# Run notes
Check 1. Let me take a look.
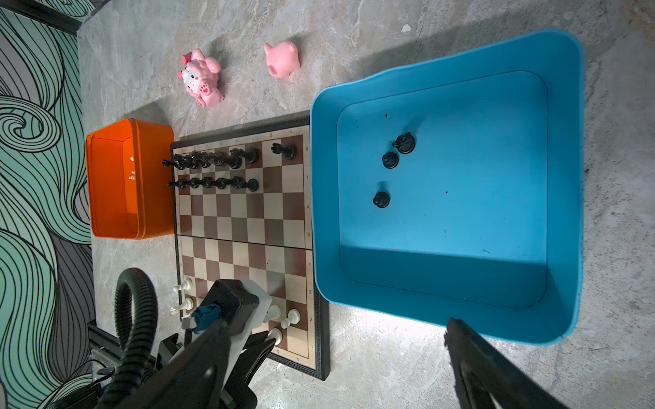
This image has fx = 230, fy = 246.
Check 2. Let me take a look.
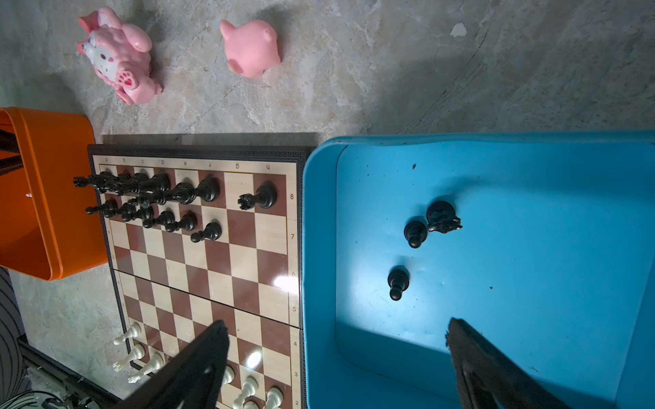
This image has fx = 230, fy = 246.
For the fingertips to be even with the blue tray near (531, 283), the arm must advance 4.6cm.
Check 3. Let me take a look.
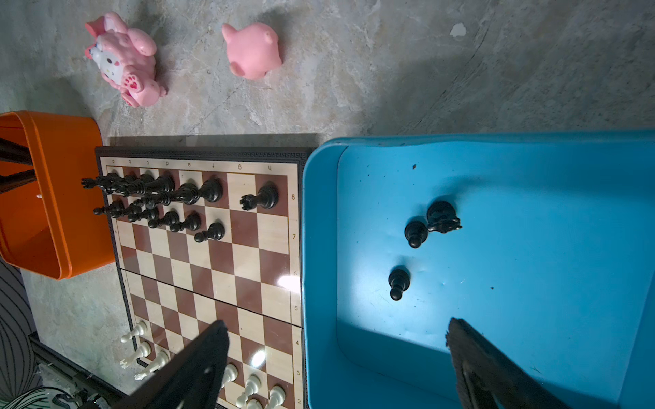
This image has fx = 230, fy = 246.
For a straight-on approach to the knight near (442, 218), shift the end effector 6.5cm right and 1.7cm up.
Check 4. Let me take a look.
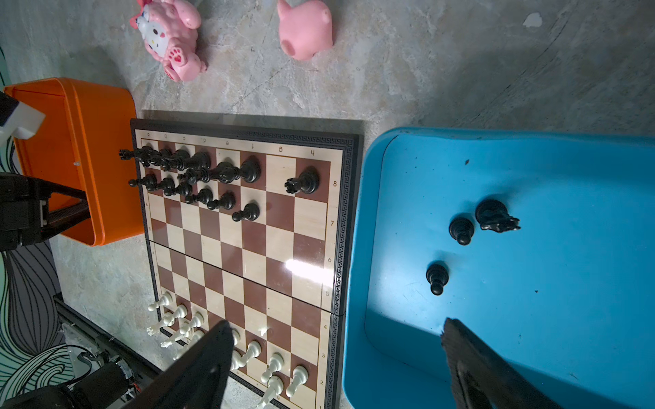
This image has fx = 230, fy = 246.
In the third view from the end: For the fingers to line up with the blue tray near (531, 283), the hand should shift 12.5cm right.
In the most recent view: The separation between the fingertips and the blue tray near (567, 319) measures 15.9cm.
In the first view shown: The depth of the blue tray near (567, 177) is 14.6cm.
